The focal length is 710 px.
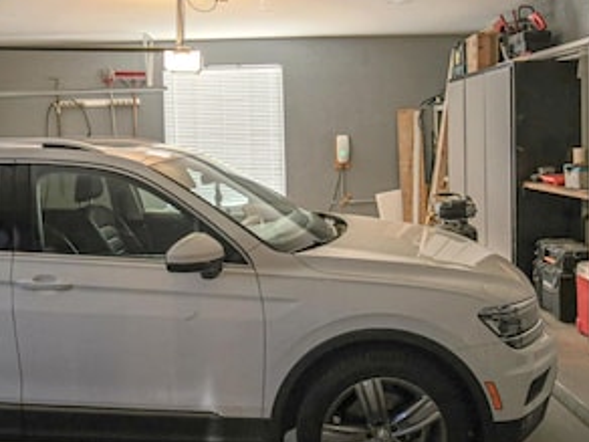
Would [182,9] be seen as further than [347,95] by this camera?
No

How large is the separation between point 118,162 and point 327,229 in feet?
3.53

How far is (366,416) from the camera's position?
2843mm

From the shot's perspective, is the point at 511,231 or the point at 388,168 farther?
the point at 388,168

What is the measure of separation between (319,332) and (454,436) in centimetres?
66

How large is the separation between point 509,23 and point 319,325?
485 centimetres

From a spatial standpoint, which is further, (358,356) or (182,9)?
(182,9)

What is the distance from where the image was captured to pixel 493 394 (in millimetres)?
2820

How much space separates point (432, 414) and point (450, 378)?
0.52 feet

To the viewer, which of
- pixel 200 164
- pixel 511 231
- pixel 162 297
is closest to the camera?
pixel 162 297

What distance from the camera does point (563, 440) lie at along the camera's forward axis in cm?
360

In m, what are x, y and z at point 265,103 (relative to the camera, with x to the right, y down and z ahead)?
(-0.37, -1.47, 8.82)

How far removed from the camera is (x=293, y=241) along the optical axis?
3134 mm

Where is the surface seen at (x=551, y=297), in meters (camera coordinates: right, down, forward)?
(1.98, 0.58, 5.56)

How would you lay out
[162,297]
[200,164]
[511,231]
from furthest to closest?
[511,231] → [200,164] → [162,297]

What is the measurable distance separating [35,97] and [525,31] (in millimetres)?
5965

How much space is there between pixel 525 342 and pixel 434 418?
49 cm

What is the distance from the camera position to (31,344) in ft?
9.44

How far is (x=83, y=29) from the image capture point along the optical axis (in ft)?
25.3

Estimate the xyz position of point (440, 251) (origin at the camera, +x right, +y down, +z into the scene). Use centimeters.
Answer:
(65, 13, 321)

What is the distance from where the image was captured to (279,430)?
9.41 feet

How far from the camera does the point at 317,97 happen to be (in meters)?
8.76

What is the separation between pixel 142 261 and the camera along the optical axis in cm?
288
